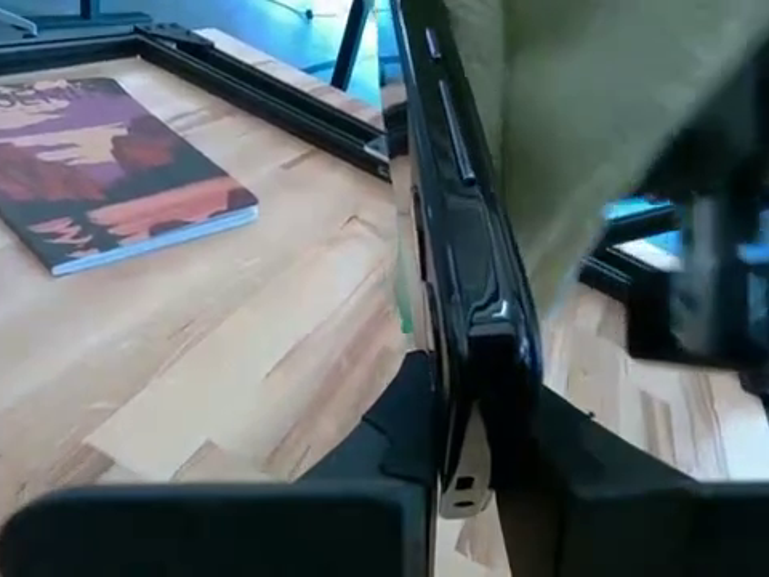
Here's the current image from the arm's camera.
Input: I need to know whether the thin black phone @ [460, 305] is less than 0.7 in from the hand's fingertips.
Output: no
